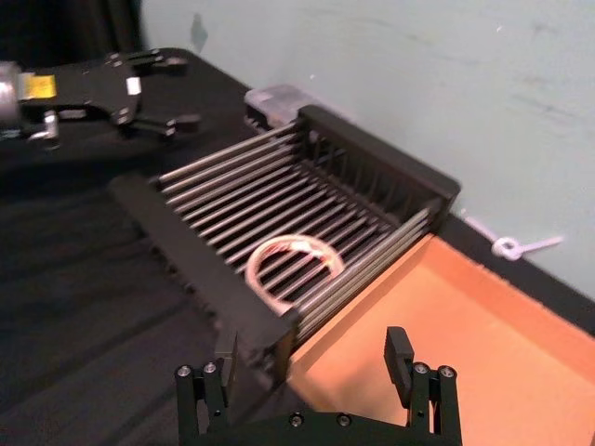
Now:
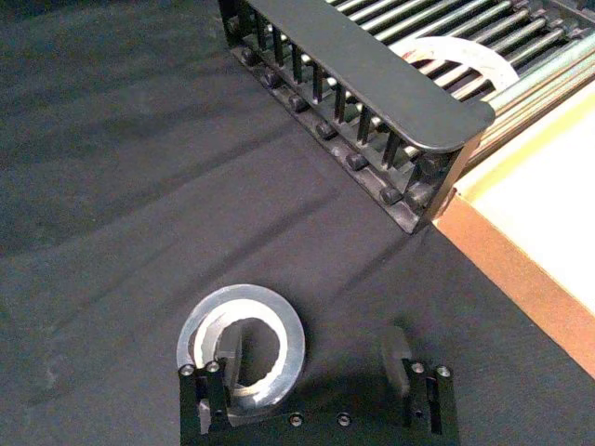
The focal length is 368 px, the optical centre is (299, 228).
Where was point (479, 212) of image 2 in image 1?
[307, 375]
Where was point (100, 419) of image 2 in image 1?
out of view
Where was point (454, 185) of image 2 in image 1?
[289, 358]
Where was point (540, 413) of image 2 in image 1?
out of view
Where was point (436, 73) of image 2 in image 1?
[290, 261]
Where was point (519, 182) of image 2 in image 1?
[348, 341]
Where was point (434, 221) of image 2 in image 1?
[287, 379]
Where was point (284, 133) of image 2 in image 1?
[179, 310]
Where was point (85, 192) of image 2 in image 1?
out of view
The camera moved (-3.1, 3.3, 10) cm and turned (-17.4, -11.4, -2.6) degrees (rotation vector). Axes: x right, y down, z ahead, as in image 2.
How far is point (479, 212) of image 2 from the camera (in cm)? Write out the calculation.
In image 1: (307, 375)
Lens distortion: small
Without the rotation = (307, 375) rotated by (17.4, 11.4, 2.6) degrees = (375, 259)
Disparity in x = 375 - 479 = -104 px
Pixels from centre = 375 - 299 = 76 px
Depth = (focal length · move right - pixels from centre · move ahead) / disparity = (368 · (-3.1) - 76 · 10) / (-104) = (-1140.8 - 760) / (-104) = -1900.8 / (-104) = 18.3 cm
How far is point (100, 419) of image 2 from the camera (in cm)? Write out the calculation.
In image 1: out of view, so can't triangulate
Depth ≈ 17.9 cm
